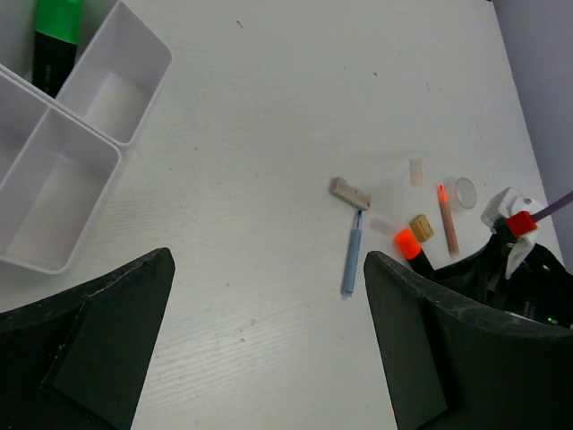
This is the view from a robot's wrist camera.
(1) The beige oblong eraser located at [349, 192] sideways from the fingers: how far? A rough figure will do. Tell me briefly.
Solution: From here, 9 centimetres to the right.
(2) Along the line the hand is pointing, how far ahead of the fingertips does the thin blue pen located at [351, 260] lie? A rough figure will do. Tell me briefly.
Solution: Estimated 14 centimetres.
(3) What left-right shift would put the TCP in line with the green-capped black highlighter located at [55, 36]? A rough figure will do. Tell me briefly.
Solution: I'd say 15 centimetres to the left.
(4) Determine the left-right offset of the thin blue pen located at [351, 260] from the fingertips. A rough figure will do. Tell me briefly.
Solution: That's 9 centimetres to the right.
(5) Robot self-check: advance 10 centimetres in gripper direction; still short of the beige oblong eraser located at [349, 192]? Answer yes or no.
Solution: Yes
